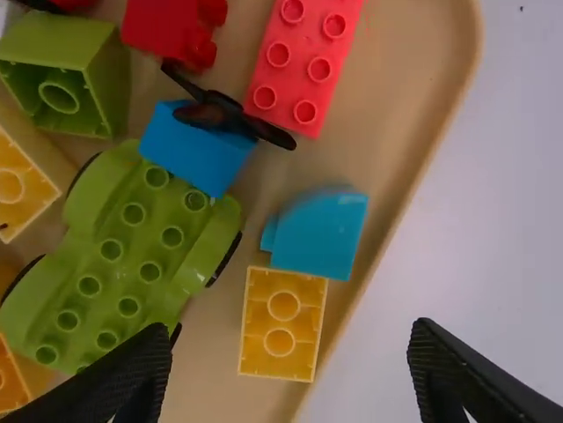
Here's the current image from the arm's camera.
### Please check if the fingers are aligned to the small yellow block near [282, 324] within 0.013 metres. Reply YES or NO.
NO

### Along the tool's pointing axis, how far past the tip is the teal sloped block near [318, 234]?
roughly 4 centimetres

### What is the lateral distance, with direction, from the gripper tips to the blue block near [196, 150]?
left by 3 centimetres

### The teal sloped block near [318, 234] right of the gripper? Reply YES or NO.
YES

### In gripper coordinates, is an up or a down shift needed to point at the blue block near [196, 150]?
up

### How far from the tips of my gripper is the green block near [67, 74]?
roughly 12 centimetres

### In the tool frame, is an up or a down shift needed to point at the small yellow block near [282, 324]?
down

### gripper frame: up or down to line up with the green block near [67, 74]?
up

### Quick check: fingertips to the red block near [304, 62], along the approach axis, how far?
roughly 7 centimetres

